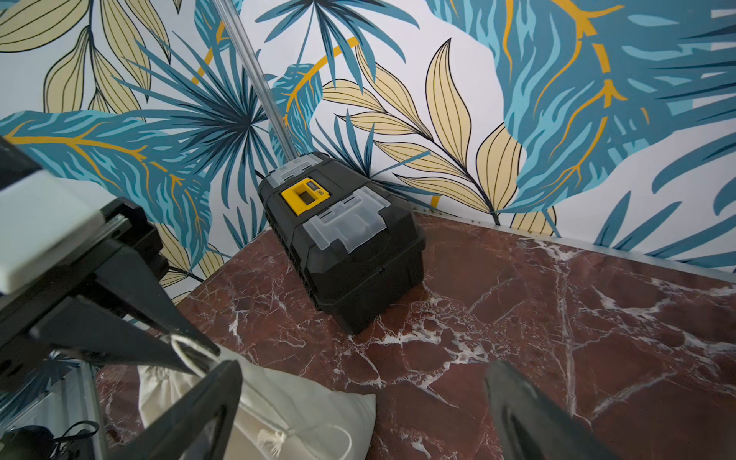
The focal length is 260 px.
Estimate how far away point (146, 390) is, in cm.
17.2
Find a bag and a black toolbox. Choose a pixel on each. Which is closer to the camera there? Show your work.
Bag: at (277, 433), depth: about 19.0 cm
Black toolbox: at (349, 232), depth: about 38.3 cm
Compare the depths: 19.0 < 38.3
Answer: bag
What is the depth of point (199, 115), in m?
0.691
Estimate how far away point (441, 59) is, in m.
0.464
